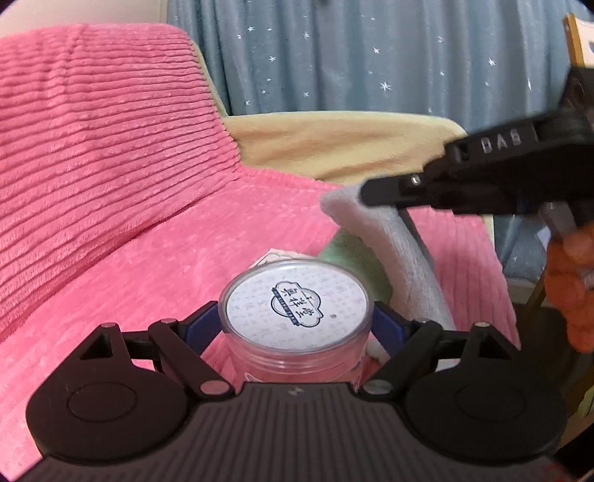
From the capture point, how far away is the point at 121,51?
0.33 meters

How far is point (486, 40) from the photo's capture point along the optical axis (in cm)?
44.6

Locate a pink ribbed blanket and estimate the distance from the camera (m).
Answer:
(130, 185), 0.370 m

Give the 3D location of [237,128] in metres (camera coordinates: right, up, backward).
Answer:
(-0.142, 0.269, -0.598)

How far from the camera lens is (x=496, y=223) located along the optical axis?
633mm

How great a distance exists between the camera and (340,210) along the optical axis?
187 mm

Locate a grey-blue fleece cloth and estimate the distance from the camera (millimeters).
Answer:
(401, 252), 154 millimeters

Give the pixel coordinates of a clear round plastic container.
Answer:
(297, 315)

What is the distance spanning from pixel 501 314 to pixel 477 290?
0.139ft

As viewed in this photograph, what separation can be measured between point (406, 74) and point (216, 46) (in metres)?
0.52

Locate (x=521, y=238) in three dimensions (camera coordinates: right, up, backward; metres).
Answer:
(0.682, 0.016, -0.653)

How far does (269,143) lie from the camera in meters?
0.59

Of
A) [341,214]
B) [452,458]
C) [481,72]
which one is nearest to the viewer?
[452,458]

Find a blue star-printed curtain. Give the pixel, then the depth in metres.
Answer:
(353,56), 0.615 metres

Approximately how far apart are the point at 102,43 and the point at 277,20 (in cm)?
51.5

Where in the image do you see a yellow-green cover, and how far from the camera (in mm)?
(334, 145), 539 mm

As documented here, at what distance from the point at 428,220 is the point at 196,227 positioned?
1.183ft

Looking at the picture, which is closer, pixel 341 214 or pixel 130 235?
pixel 341 214

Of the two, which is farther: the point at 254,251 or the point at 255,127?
the point at 255,127

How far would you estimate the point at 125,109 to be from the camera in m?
0.35

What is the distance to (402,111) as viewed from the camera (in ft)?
2.20

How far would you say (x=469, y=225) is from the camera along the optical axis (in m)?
0.40
